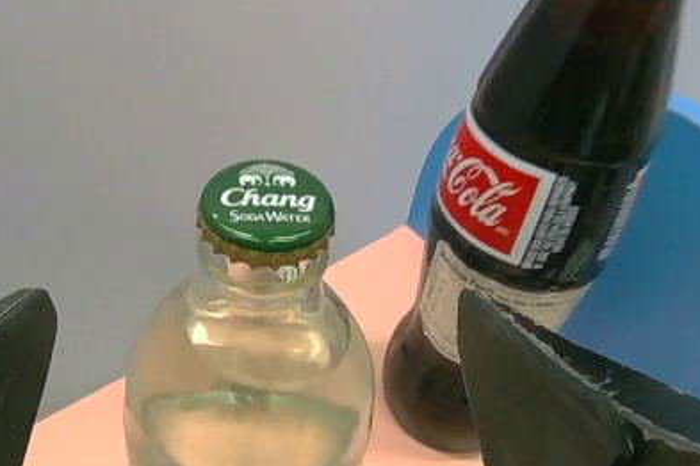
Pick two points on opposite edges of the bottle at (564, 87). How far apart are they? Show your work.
Actual span: about 5.0 cm
Endpoints: (493, 57), (659, 127)
Span in the image = sqrt((659 - 493)^2 + (127 - 57)^2) = 180 px
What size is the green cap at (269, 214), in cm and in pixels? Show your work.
Actual span: about 2.7 cm
Endpoints: (198, 214), (333, 214)
Span in the image = 333 - 198 = 135 px
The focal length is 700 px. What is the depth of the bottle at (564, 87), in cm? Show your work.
Depth = focal length * actual span / span in the image = 700 * 5.0 / 180 = 19.4 cm
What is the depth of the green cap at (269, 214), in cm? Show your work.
Depth = focal length * actual span / span in the image = 700 * 2.7 / 135 = 14.0 cm
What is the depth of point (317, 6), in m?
0.442
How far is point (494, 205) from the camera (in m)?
0.208
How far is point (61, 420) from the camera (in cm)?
28.2
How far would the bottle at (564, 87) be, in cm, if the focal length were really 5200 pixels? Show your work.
Depth = focal length * actual span / span in the image = 5200 * 5.0 / 180 = 144.4 cm
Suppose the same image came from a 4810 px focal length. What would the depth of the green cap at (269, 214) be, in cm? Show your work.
Depth = focal length * actual span / span in the image = 4810 * 2.7 / 135 = 96.2 cm
